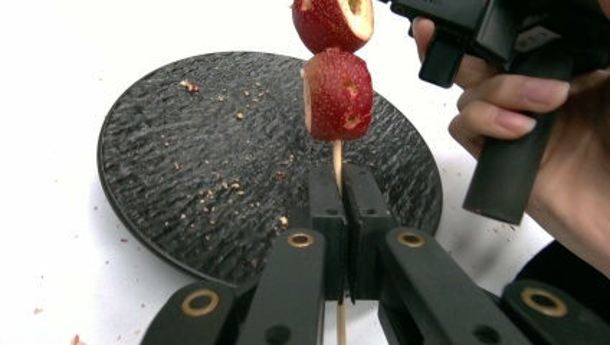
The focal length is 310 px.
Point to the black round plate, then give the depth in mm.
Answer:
[186, 166], 178 mm

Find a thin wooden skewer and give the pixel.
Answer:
(335,163)

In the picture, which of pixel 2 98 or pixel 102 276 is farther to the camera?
pixel 2 98

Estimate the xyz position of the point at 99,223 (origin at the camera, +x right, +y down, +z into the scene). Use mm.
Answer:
(-103, 25, 155)

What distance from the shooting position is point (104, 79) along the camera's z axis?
228 millimetres

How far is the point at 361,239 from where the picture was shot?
0.08 m

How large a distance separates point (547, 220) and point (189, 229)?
16.2 centimetres

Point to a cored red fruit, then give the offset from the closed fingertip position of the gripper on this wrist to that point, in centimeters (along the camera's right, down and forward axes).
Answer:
(338, 94), offset (0.0, -3.0, -2.6)

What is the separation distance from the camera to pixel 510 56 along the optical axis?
0.12 m

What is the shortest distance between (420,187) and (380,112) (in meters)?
0.08

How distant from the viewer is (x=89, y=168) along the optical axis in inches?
6.89

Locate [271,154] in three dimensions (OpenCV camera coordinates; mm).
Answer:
(-22, -12, 205)

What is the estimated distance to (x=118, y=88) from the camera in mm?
225

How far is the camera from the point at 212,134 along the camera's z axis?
0.20m

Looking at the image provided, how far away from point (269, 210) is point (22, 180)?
0.13 m

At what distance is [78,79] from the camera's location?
22.1 cm

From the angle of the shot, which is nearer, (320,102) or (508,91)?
(320,102)

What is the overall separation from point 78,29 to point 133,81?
86 mm

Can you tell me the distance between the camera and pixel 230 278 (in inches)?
5.13

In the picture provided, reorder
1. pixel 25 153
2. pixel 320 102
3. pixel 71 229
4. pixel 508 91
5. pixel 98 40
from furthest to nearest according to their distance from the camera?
pixel 98 40 > pixel 25 153 > pixel 71 229 > pixel 508 91 > pixel 320 102
